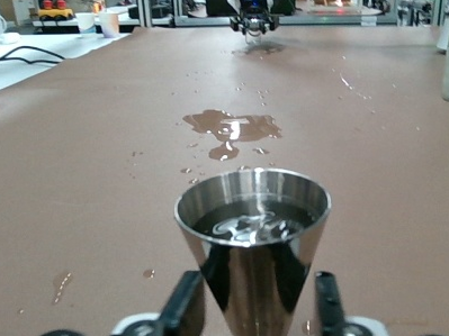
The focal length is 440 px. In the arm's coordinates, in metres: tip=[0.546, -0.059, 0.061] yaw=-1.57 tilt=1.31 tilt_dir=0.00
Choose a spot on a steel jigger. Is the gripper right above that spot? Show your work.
Steel jigger: pixel (253, 259)
Where the gripper would land: (258, 309)
Error right in the picture ≈ 0.004 m
Error up in the picture ≈ -0.040 m (measured parallel to the ground, though from here the point appears above the landing spot)
Picture right, in the arm's axes = (cos(yaw), sin(yaw)) = (cos(-1.57), sin(-1.57)) = (0.001, -1.000)
Picture up, in the arm's axes = (-sin(yaw), cos(yaw)) = (1.000, 0.001)
Move = error right × picture right + error up × picture up = 0.004 × (0.001, -1.000) + (-0.040) × (1.000, 0.001) = (-0.040, -0.004) m
Target = tip + move = (0.546, -0.059) + (-0.040, -0.004) = (0.506, -0.063) m
Length of the move = √((-0.040)² + (-0.004)²) = 0.040 m
Lined up (within 0.02 m)? 0.040 ≥ 0.02, so no
